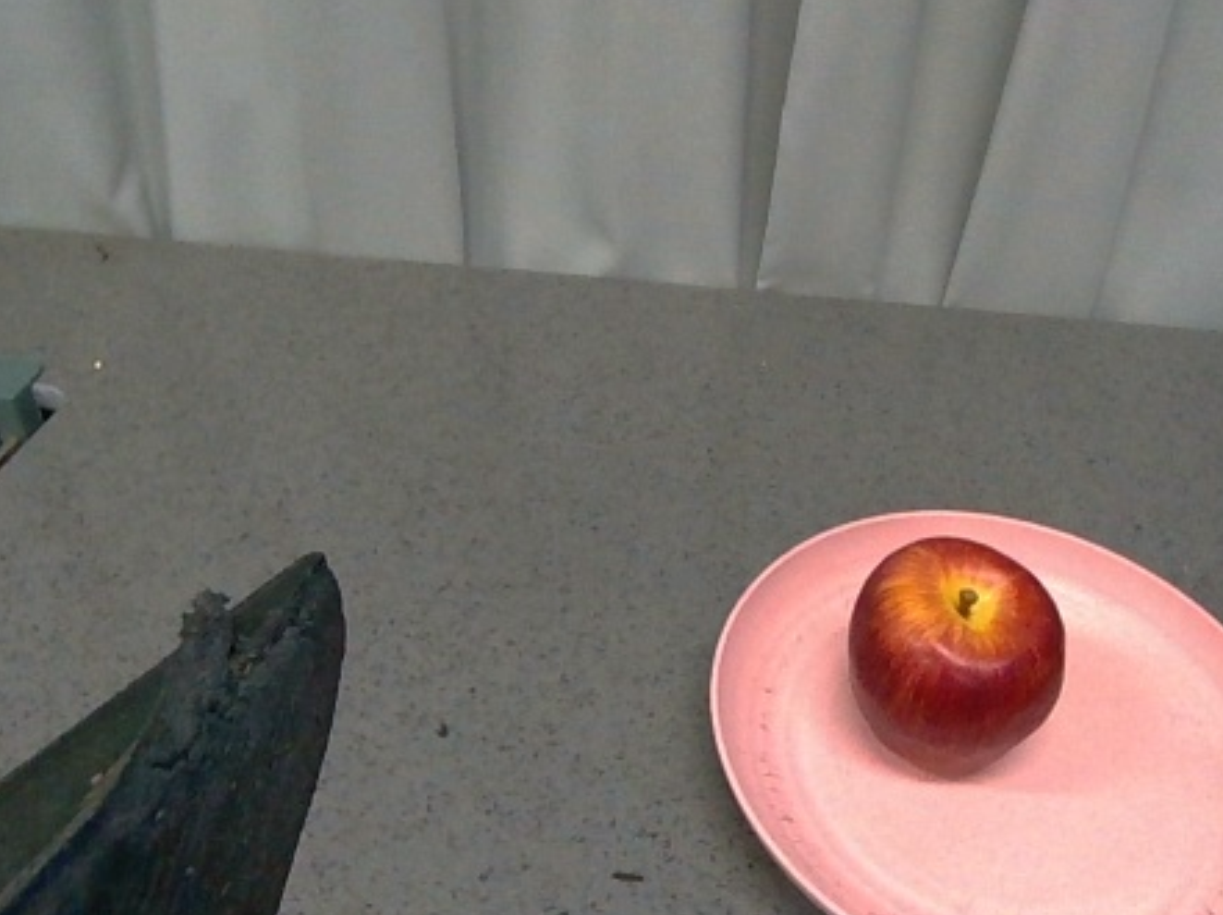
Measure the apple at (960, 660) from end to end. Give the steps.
Actual span ~ 7.8 cm
Endpoints: (872, 572), (1031, 731)
Span in pixels = sqrt((1031 - 872)**2 + (731 - 572)**2) = 225 px
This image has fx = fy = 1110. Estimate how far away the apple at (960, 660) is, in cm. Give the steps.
Depth = focal length * actual span / span in pixels = 1110 * 7.8 / 225 = 38.5 cm
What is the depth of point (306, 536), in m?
0.524
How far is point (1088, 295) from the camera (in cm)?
73.4
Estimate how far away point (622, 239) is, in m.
0.751
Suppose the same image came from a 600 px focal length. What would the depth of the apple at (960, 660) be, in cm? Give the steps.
Depth = focal length * actual span / span in pixels = 600 * 7.8 / 225 = 20.8 cm
